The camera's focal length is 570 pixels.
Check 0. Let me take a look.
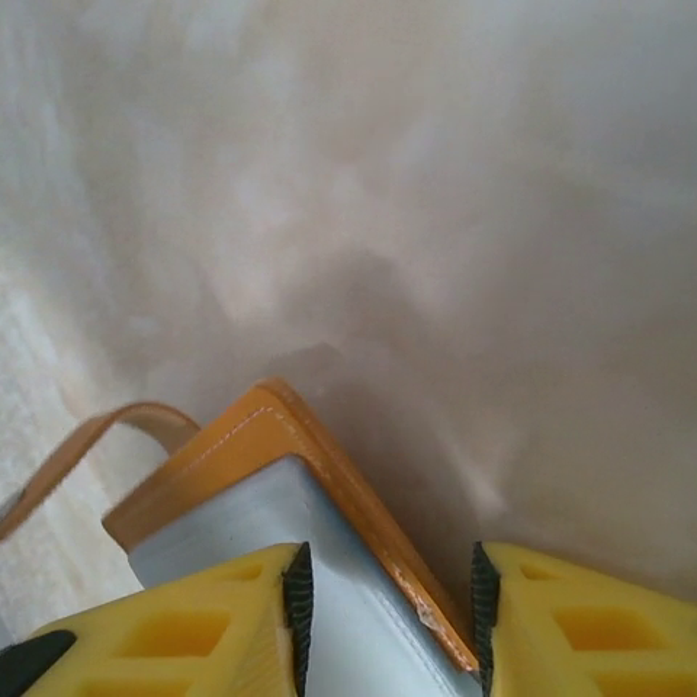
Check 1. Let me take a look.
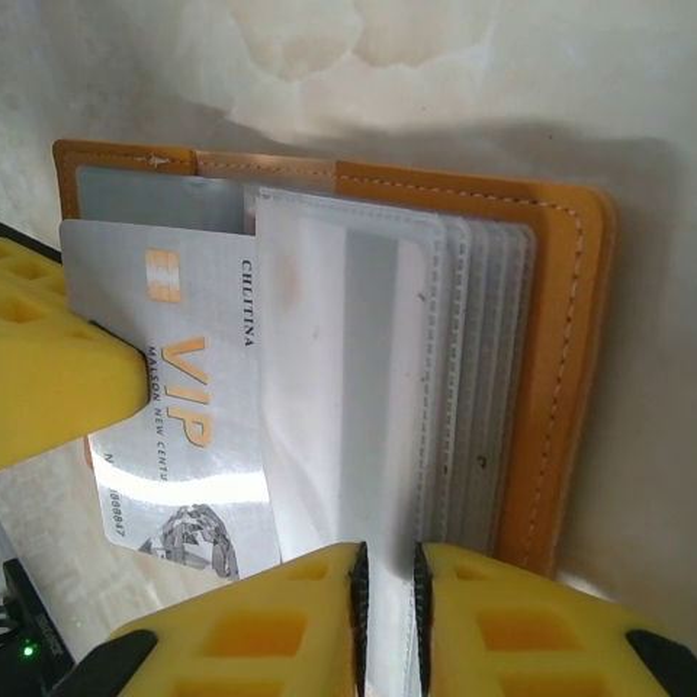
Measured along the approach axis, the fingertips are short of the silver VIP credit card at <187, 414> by 45mm.
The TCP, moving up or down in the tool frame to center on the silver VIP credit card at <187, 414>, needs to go 2mm up.
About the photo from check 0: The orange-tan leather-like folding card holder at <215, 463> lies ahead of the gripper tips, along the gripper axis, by 30mm.
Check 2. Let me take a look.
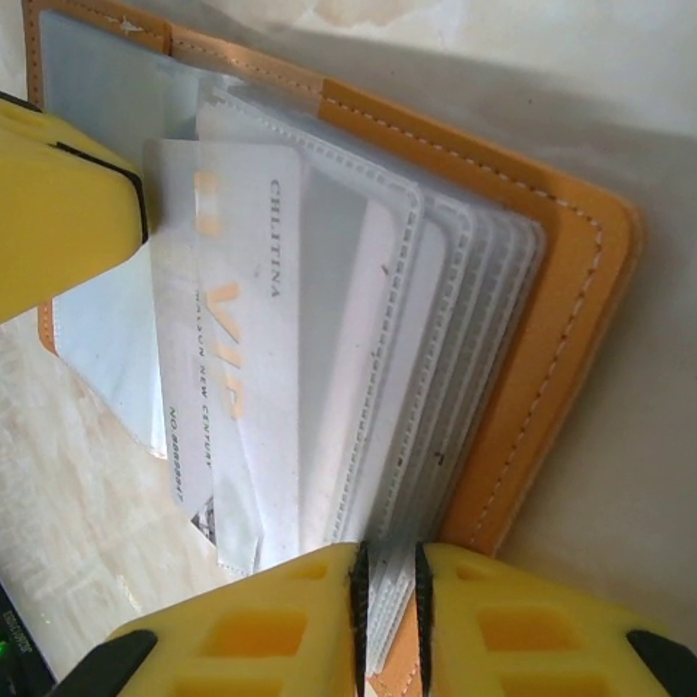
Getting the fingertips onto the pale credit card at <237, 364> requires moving 29mm to the left, 25mm up and 26mm forward.
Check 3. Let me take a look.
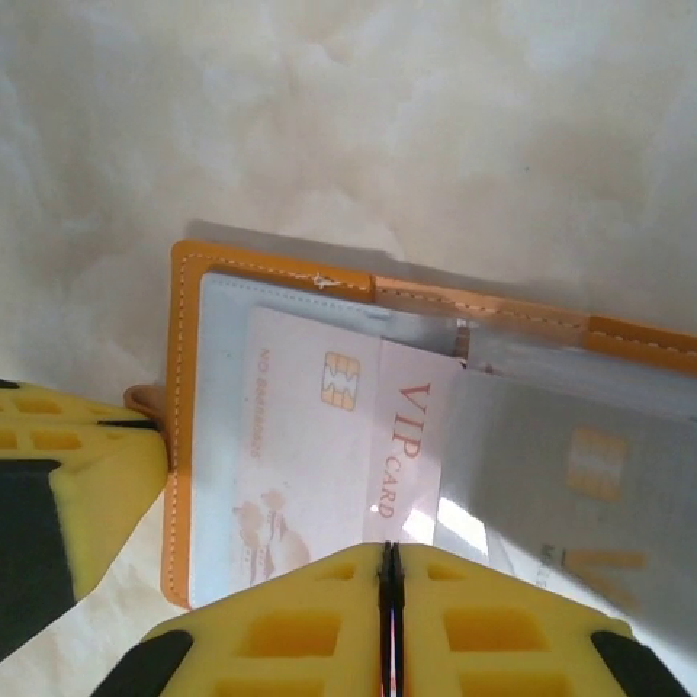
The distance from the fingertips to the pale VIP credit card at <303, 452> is 43mm.
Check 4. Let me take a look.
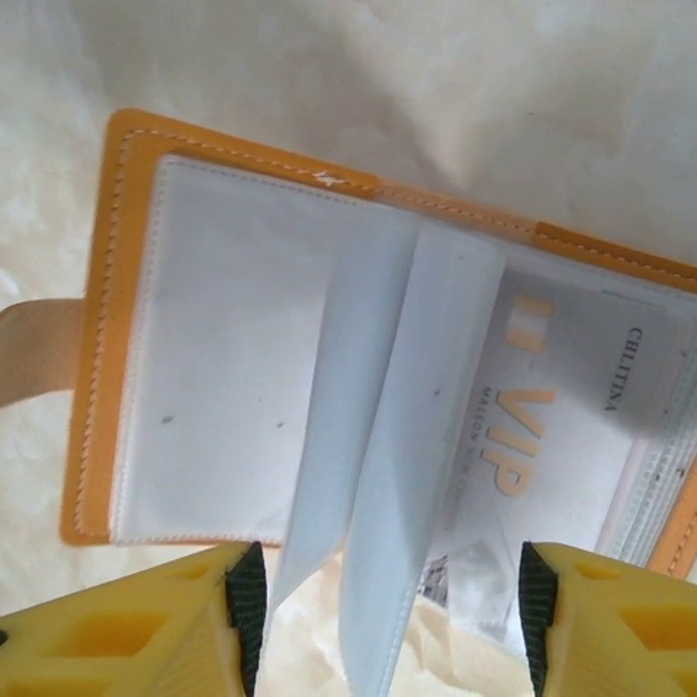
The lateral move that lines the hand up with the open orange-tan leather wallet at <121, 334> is 59mm to the left.
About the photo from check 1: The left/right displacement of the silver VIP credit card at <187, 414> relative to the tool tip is 47mm to the left.
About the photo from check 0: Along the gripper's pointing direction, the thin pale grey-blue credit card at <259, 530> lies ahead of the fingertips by 20mm.
